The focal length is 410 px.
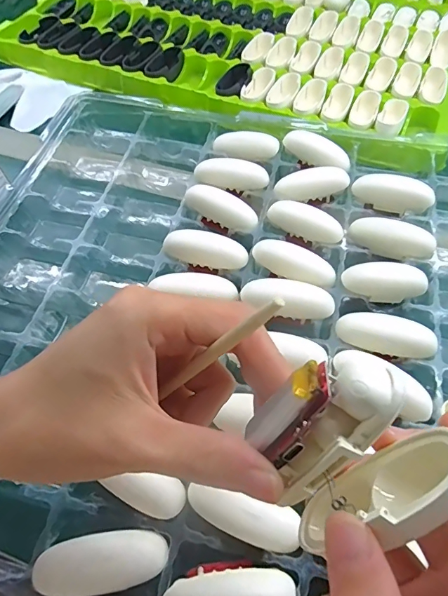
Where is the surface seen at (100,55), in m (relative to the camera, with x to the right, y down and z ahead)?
(-0.152, -0.300, 0.497)

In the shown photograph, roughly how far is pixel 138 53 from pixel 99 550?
1.717 feet

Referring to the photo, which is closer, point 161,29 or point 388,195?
point 388,195

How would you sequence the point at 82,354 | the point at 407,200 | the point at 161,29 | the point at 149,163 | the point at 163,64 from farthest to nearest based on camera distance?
the point at 161,29
the point at 163,64
the point at 149,163
the point at 407,200
the point at 82,354

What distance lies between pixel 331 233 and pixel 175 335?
0.745ft

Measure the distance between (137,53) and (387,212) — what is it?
1.232 ft

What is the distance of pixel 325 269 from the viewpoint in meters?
0.314

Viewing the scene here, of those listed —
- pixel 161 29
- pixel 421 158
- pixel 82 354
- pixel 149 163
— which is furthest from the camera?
pixel 161 29

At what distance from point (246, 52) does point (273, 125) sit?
0.530ft

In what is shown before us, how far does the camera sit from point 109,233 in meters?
0.385

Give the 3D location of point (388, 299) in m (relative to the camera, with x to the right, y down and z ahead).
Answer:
(0.127, 0.001, 0.308)

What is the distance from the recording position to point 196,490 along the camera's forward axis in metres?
0.237

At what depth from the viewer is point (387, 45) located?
512 millimetres

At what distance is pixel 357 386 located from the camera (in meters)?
0.114

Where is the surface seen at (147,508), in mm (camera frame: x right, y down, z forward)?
(-42, 116, 233)

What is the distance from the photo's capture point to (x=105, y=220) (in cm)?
37.9

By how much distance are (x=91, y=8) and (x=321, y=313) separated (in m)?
0.584

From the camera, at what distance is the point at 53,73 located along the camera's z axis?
20.43 inches

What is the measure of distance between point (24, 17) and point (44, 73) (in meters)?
0.104

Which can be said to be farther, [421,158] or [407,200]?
[421,158]

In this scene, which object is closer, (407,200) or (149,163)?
(407,200)

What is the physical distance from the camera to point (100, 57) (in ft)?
1.624

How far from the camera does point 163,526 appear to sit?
237 mm
